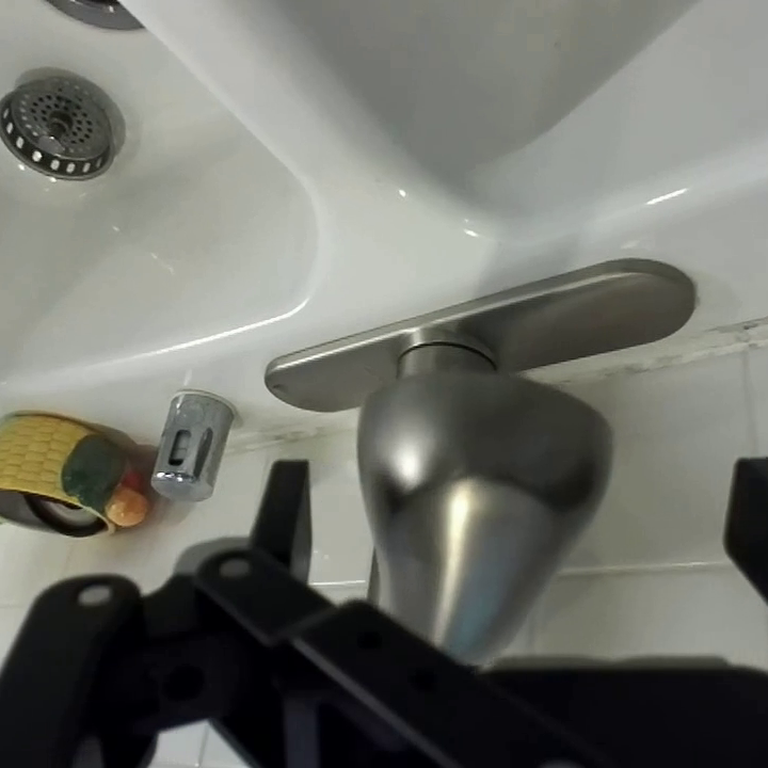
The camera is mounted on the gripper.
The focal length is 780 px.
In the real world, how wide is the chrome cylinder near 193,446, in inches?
About 1.6 in

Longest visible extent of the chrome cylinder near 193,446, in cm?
About 7.4 cm

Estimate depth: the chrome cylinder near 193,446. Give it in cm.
About 51.1 cm

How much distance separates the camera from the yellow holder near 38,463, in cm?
About 56.0 cm

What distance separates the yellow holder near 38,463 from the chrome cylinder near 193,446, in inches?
About 5.2 in

